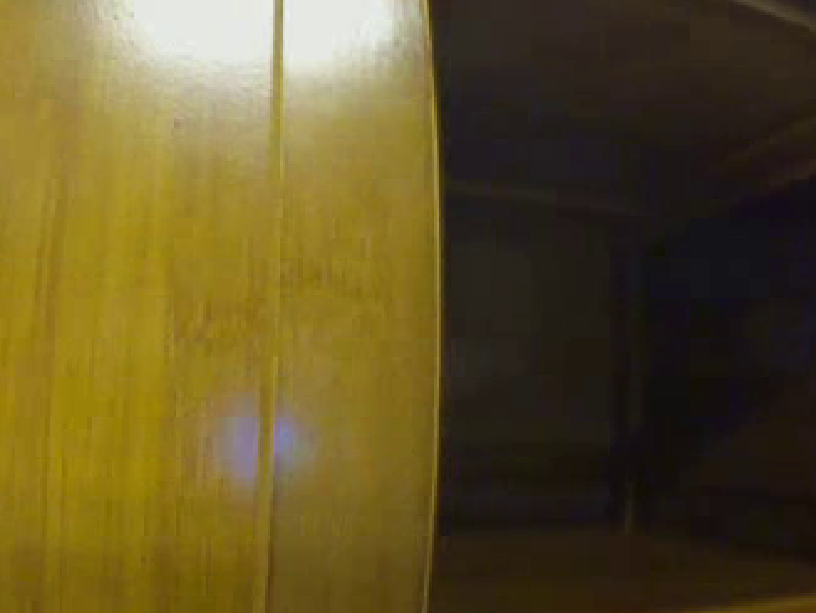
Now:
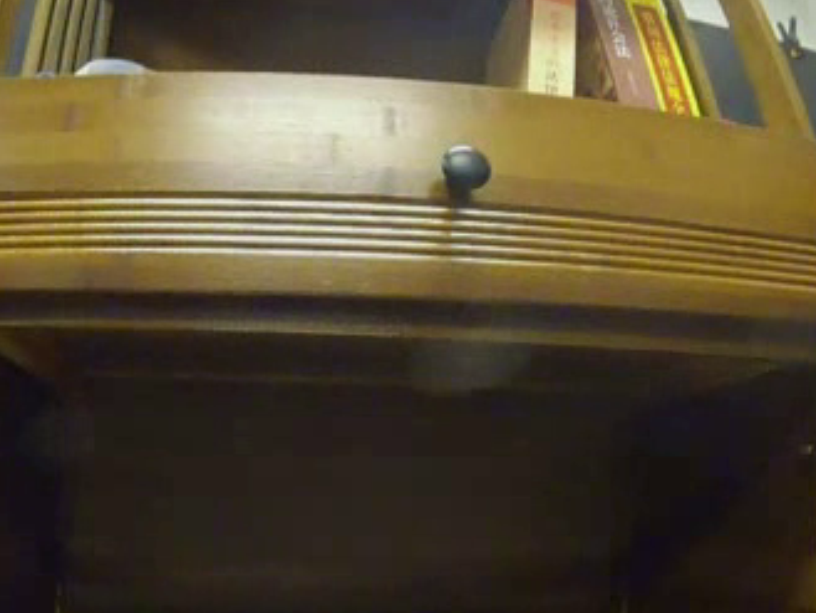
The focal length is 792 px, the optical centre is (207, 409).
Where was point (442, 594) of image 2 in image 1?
hidden
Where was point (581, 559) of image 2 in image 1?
[572, 448]
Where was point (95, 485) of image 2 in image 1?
out of view
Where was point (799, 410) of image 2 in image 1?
out of view
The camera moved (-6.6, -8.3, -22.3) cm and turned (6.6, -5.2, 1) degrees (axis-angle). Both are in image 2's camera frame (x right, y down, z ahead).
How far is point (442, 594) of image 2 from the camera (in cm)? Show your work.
Same point in image 1: hidden, so can't triangulate
Depth by eye ≈ 69.5 cm
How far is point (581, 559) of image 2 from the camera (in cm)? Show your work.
Same point in image 1: (572, 448)
Lens distortion: too large to triangulate
Depth by eye ≈ 69.6 cm
